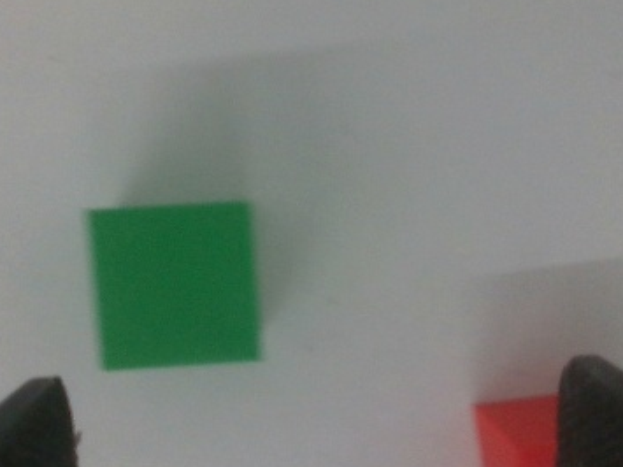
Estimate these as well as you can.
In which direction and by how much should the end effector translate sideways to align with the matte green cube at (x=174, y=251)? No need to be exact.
4 centimetres left
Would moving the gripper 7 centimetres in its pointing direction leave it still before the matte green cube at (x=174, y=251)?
yep
